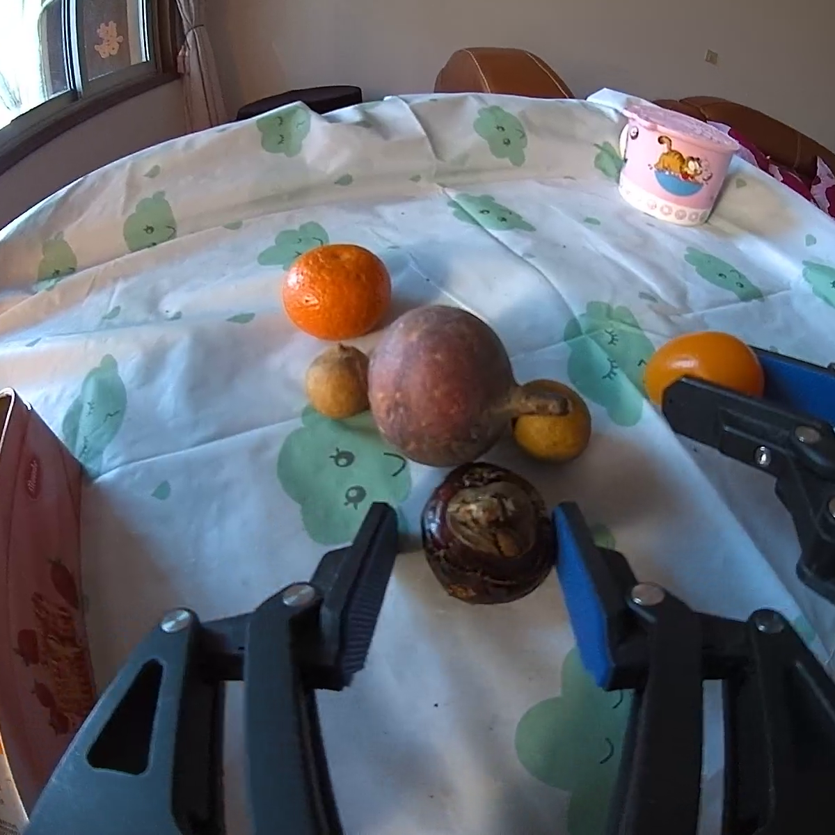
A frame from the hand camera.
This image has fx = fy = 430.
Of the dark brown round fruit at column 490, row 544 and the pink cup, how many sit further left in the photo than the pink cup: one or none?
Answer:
one
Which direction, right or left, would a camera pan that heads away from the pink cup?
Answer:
left
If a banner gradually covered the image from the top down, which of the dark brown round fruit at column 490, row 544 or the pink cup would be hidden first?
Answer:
the pink cup
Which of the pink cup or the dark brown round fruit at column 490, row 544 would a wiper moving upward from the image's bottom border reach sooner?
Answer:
the dark brown round fruit
